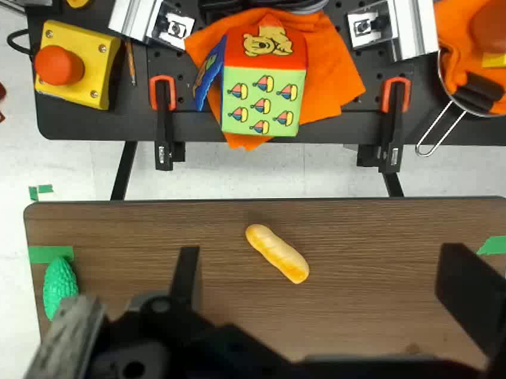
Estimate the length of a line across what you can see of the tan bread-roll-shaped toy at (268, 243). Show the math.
Real size ~ 10.0 cm
Endpoints: (248, 225), (307, 278)
Size in the image = sqrt((307 - 248)**2 + (278 - 225)**2) = 79 px
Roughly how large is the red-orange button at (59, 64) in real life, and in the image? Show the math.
Real size ~ 3.9 cm
Endpoints: (59, 46), (59, 85)
Size in the image = 85 - 46 = 39 px
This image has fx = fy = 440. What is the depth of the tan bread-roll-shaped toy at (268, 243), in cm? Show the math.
Depth = focal length * real size / size in the image = 440 * 10.0 / 79 = 55.7 cm
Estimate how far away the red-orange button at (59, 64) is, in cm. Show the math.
Depth = focal length * real size / size in the image = 440 * 3.9 / 39 = 44.0 cm
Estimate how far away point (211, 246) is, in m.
0.57
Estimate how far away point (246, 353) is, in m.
0.09
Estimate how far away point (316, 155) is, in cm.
119.5
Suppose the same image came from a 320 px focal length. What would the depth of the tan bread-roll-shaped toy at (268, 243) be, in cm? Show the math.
Depth = focal length * real size / size in the image = 320 * 10.0 / 79 = 40.5 cm
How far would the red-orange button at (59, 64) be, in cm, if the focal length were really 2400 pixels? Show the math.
Depth = focal length * real size / size in the image = 2400 * 3.9 / 39 = 240.0 cm
